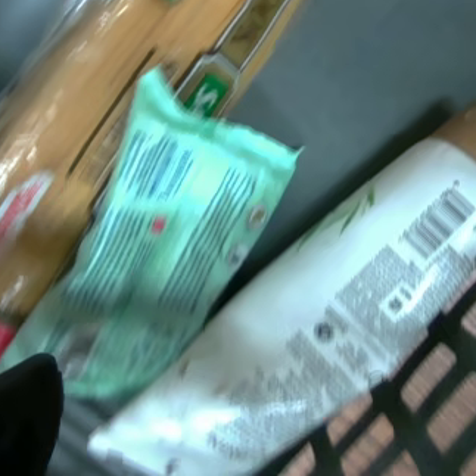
- left-right and up-down from the gripper's centerline to the teal pouch at pixel <202, 176>: 2.7 centimeters to the left, 0.6 centimeters up.
- jaw tips to the teal pouch at pixel <202, 176> forward along the approach axis: 9.5 centimeters.
